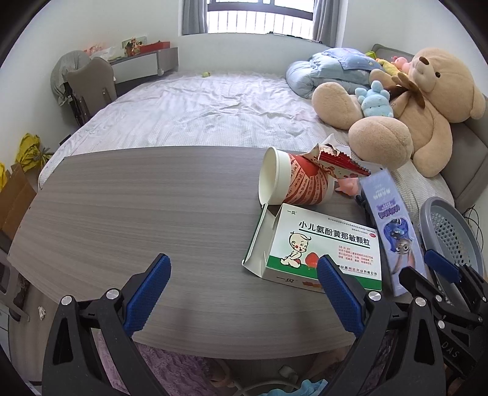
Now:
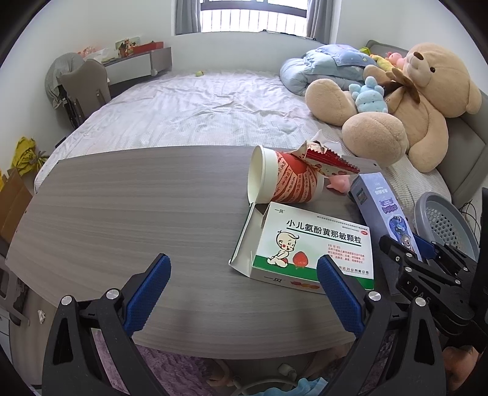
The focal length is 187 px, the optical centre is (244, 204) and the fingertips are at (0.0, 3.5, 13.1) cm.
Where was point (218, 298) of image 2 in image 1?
[229, 299]
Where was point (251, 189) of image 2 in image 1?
[262, 190]
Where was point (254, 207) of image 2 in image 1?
[267, 208]
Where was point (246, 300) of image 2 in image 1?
[258, 301]
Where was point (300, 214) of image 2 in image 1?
[312, 216]
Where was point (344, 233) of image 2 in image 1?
[354, 235]
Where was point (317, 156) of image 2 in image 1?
[331, 159]
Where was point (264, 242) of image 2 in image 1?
[277, 242]
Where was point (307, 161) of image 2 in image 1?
[320, 164]
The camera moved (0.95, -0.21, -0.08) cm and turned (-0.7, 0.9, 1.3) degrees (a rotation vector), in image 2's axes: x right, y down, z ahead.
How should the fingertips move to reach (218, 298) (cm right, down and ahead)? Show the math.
Same point in image 1: (229, 299)
Lens distortion: too large to triangulate
Estimated depth: about 15.9 cm
Right of the camera: about -2.4 cm
Down from the camera: about 8.9 cm
Offset = (right, down, depth) - fingertips = (-2.4, 8.9, 15.9) - (0.0, 3.5, 13.1) = (-2.4, 5.4, 2.8) cm
Between the fingers? no
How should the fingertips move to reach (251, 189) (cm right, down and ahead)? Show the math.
Same point in image 1: (262, 190)
Lens distortion: small
Corrected for the turn = (262, 190) rotated by (0.7, -0.9, -1.3) degrees = (259, 187)
Parallax in x = 259 - 251 = 8 px, too small to triangulate
Estimated depth: about 24.0 cm
Right of the camera = (x - centre x) * depth / focal length = (251 - 244) * 24.0 / 187 = 0.9 cm
Down from the camera = (y - centre y) * depth / focal length = (189 - 204) * 24.0 / 187 = -1.9 cm
Offset = (right, down, depth) - fingertips = (0.9, -1.9, 24.0) - (0.0, 3.5, 13.1) = (0.9, -5.4, 10.9) cm
Between the fingers? no
